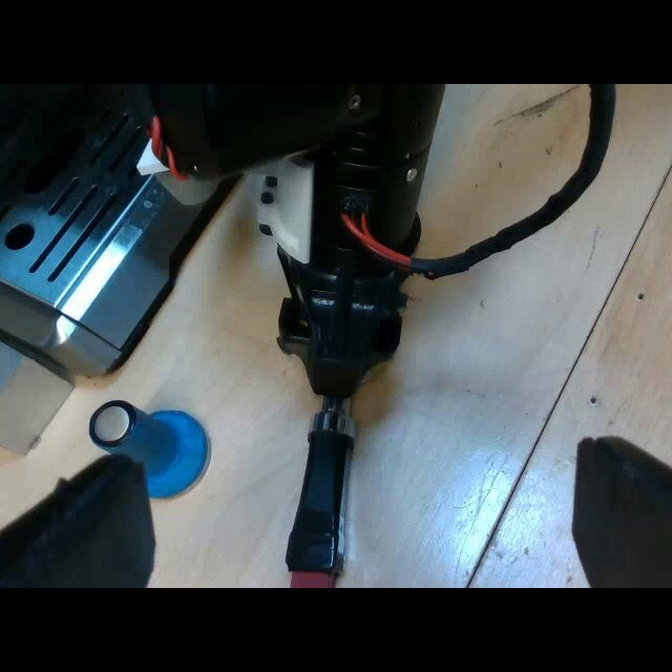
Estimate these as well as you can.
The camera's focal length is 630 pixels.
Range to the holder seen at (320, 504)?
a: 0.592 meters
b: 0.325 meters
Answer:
b
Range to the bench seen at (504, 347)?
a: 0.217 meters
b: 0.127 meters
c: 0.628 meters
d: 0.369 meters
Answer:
d
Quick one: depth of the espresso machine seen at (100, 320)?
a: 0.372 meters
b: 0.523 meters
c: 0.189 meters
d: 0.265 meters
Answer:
a
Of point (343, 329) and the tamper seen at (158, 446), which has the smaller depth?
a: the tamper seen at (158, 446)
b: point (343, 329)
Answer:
b
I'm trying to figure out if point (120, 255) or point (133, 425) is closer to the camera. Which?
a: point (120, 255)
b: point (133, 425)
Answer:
b
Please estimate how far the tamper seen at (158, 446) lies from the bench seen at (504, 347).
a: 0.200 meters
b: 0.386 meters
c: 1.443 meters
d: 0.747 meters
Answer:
a
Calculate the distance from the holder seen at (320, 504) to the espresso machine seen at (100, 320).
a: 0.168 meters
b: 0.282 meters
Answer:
a
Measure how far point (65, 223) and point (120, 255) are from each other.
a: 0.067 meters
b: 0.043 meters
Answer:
b
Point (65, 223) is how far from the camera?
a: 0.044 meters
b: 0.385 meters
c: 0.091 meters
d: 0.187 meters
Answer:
b
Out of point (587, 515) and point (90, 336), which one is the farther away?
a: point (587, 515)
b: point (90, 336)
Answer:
b
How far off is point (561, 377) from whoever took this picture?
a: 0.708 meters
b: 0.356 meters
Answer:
b
